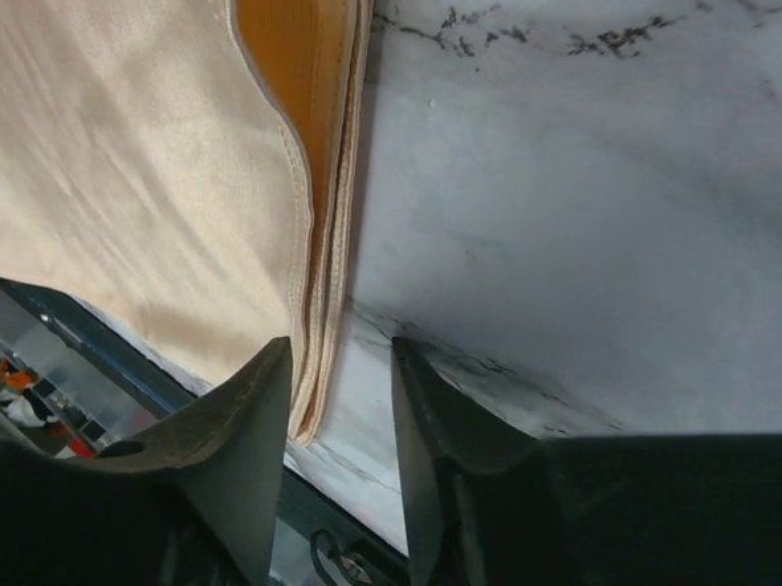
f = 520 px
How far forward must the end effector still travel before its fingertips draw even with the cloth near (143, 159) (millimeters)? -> 56 mm.
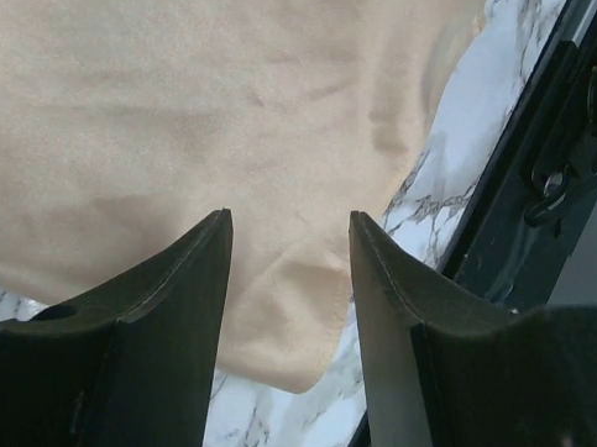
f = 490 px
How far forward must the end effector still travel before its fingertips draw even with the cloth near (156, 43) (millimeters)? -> 69 mm.
